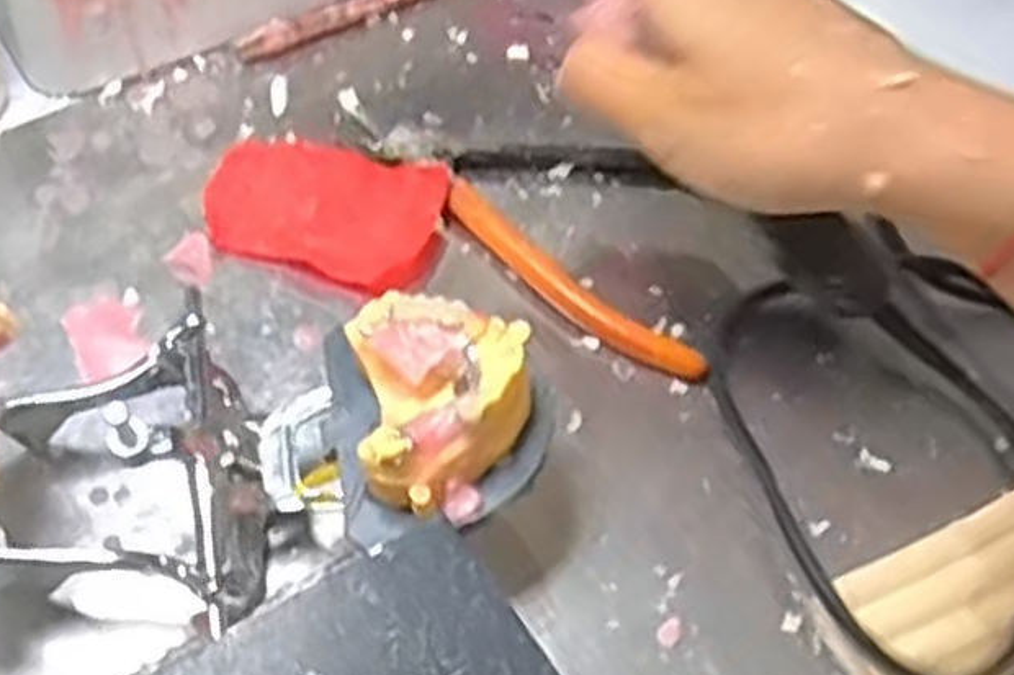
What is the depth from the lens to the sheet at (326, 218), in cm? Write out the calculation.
Edges: (202, 194), (441, 237)
Actual span across the view ≈ 8.5 cm
Span in the image = √((441 − 202)² + (237 − 194)²) = 243 px
Focal length ≈ 1200 px
Depth = focal length × actual span ÷ span in the image = 1200 × 8.5 ÷ 243 = 42.0 cm
